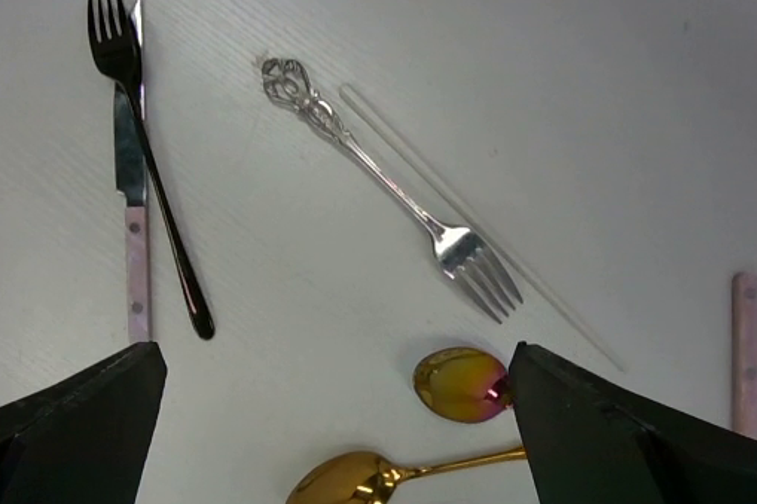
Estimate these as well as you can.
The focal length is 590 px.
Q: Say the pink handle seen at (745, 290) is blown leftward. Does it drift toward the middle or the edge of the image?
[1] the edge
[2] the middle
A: 2
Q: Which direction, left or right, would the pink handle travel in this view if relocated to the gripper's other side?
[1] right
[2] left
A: 2
